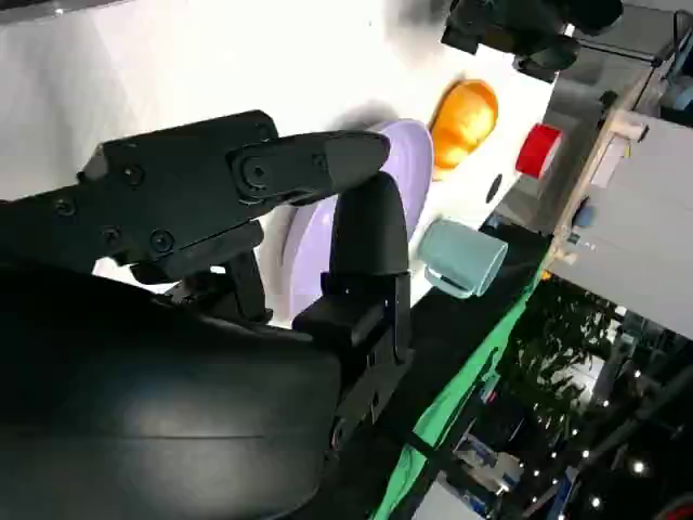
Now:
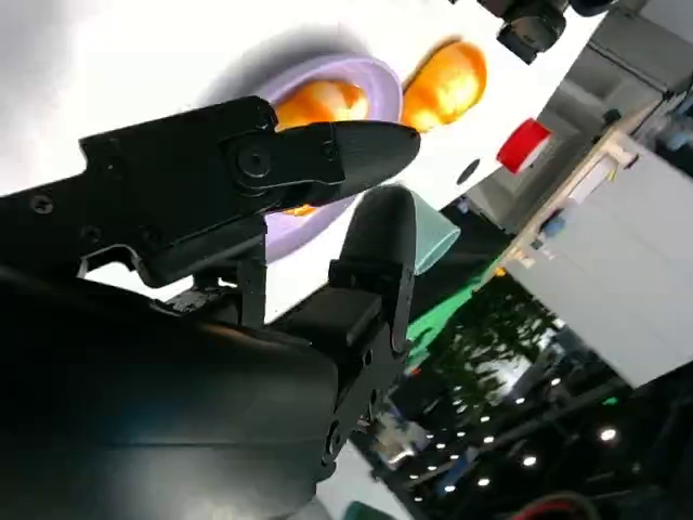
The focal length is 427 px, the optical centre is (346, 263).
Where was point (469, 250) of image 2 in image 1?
[515, 262]
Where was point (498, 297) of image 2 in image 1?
[550, 301]
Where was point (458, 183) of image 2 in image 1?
[487, 202]
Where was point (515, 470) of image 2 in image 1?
[628, 480]
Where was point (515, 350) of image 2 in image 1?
[584, 351]
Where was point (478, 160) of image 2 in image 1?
[500, 176]
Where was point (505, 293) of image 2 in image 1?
[555, 295]
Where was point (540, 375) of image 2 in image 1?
[619, 370]
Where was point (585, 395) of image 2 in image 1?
[676, 380]
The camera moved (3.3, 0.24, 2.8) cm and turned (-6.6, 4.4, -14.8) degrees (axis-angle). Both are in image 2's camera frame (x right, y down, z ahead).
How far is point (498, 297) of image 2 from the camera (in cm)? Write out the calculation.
Same point in image 1: (550, 301)
Lens distortion: small
With the camera's turn undone = (550, 301) rotated by (6.6, -4.4, 14.8) degrees = (500, 296)
Shift in x = 500 - 498 = 2 px, too small to triangulate
Depth: about 441.1 cm
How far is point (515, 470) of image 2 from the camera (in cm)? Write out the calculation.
Same point in image 1: (628, 480)
Lens distortion: small
With the camera's turn undone = (628, 480) rotated by (6.6, -4.4, 14.8) degrees = (518, 468)
Shift in x = 518 - 515 = 3 px, too small to triangulate
Depth: about 423.4 cm
